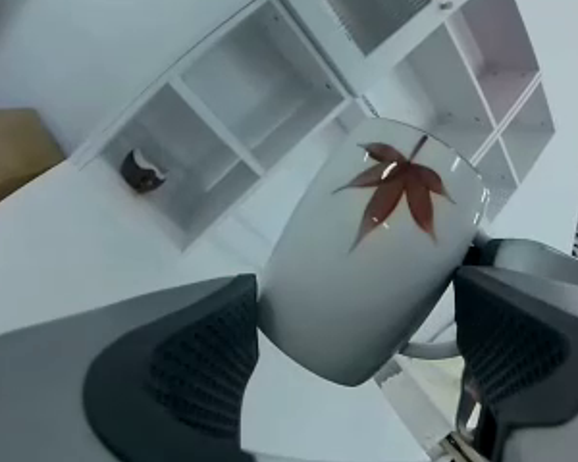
<question>Taking 40 cm as the threshold, is the surface at (255,201) beyond it from the camera?
Options: Yes | No</question>
<answer>Yes</answer>
<question>distance from the surface at (255,201) to the surface at (255,239)?
Options: 2 cm | 7 cm | 13 cm | 3 cm</question>
<answer>13 cm</answer>
<question>More than 50 cm between the camera and the surface at (467,54)?
Options: Yes | No</question>
<answer>Yes</answer>
<question>How far from the camera would you say the surface at (289,37) is?
Options: 54 cm | 25 cm | 36 cm | 17 cm</question>
<answer>54 cm</answer>
